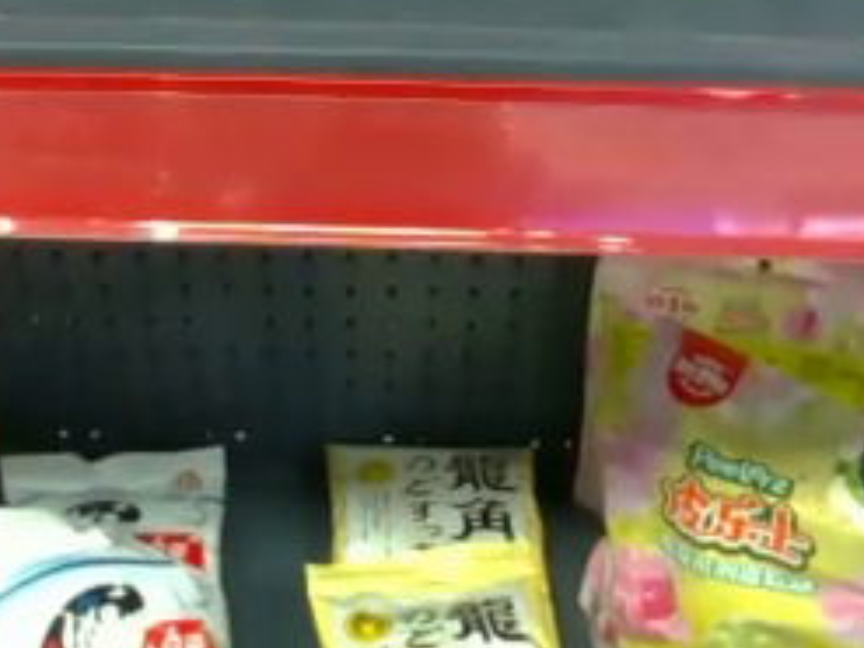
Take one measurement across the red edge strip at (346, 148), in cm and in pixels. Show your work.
True size ≈ 3.4 cm
Edge pixels: (344, 244), (348, 79)
Size in the image = √((348 - 344)² + (244 - 79)²) = 165 px
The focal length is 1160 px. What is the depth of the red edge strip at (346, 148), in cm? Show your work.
Distance from the camera = focal length · true size / size in the image = 1160 · 3.4 / 165 = 23.9 cm
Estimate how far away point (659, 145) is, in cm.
24.2
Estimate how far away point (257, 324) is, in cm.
59.3
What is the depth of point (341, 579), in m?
0.574
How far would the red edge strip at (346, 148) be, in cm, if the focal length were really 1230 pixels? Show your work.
Distance from the camera = focal length · true size / size in the image = 1230 · 3.4 / 165 = 25.3 cm
